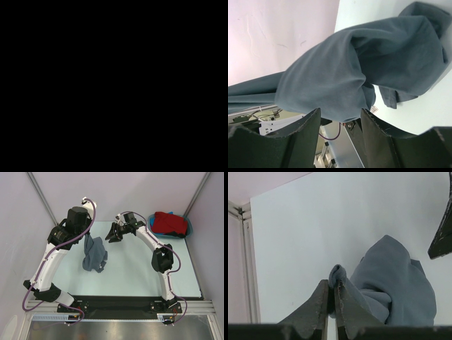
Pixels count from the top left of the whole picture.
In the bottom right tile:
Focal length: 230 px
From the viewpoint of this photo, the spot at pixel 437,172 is fifty-eight centimetres away.
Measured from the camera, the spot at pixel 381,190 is sixty-two centimetres away.
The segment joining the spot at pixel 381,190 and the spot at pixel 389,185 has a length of two centimetres.
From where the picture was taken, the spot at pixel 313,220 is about sixty-six centimetres away.
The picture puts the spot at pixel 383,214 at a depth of sixty centimetres.
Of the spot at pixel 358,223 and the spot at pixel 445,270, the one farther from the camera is the spot at pixel 358,223.
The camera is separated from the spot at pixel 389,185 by sixty-one centimetres.
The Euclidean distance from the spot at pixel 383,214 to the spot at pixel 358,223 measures seven centimetres.
